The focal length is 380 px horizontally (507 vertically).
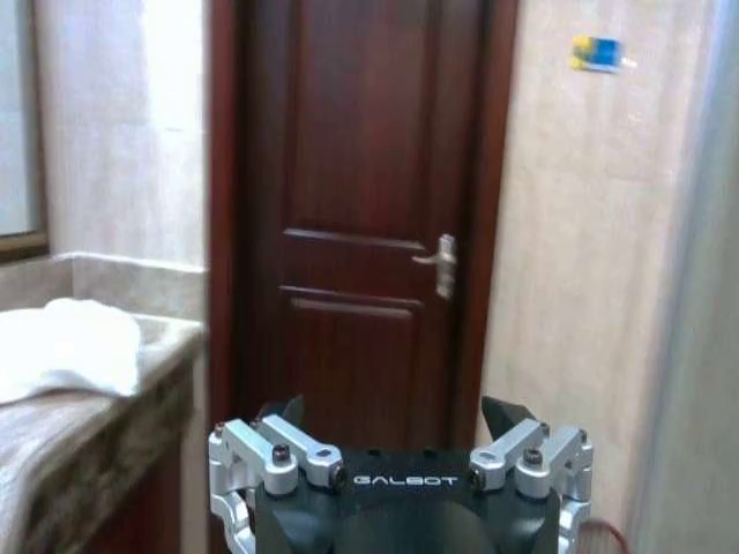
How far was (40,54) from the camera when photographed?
913 mm

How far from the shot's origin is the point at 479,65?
3.443 feet

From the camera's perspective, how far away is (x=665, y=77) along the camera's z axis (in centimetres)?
99.2

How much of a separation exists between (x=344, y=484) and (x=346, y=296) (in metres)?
1.043

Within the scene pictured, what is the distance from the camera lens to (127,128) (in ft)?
3.286

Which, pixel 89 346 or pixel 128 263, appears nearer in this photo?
pixel 89 346

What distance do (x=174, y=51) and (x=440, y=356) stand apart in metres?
0.991

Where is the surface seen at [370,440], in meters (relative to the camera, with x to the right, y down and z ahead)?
(-0.024, 0.395, 1.221)

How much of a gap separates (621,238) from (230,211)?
42.86 inches

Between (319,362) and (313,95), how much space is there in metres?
0.609

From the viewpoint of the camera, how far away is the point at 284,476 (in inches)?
4.65

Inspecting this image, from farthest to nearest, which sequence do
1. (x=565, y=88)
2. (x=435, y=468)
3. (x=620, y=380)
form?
(x=620, y=380) > (x=565, y=88) > (x=435, y=468)

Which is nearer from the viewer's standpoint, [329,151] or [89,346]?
[89,346]

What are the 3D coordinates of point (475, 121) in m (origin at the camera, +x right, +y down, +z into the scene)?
(0.277, -0.335, 1.060)

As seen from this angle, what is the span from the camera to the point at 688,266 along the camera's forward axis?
1019mm

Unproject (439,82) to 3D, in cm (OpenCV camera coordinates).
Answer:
(17.9, -42.6, 108.2)

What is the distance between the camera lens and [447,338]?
1.164m

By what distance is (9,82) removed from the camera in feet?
3.203

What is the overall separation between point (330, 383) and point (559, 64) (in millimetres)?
947

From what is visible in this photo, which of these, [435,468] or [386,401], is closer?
[435,468]

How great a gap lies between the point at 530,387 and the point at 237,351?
2.863 feet

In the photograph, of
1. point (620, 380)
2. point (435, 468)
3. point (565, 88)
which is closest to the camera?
point (435, 468)

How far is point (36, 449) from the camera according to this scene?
56.1 cm
